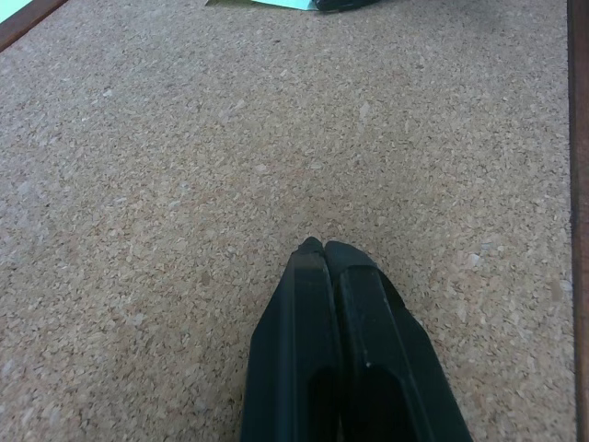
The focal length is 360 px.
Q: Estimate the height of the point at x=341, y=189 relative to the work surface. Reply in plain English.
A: Measured up from the work surface, the point at x=341, y=189 is at 0.0 cm.
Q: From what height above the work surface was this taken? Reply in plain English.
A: The lens's height over the work surface is 9.5 cm.
